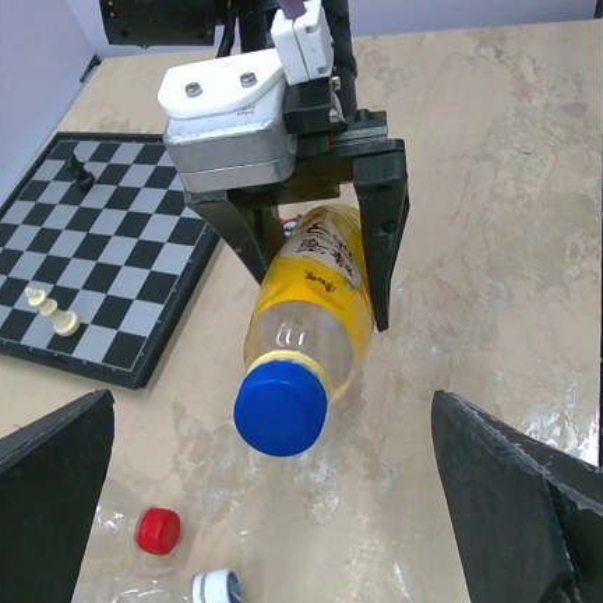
The chessboard has a depth from the camera of 22.7 inches.
The orange-yellow bottle has a depth from the camera of 8.3 inches.
The red cap near 159,528 has a depth from the camera of 15.0 inches.
The blue cap near 284,399 has a depth from the camera of 7.0 inches.
The vector from the chessboard near 119,250 to the orange-yellow bottle near 311,325 has a length of 16.6 inches.
The physical width of the blue cap near 284,399 comes out to 1.1 inches.
The red cap near 159,528 measures 1.3 inches across.
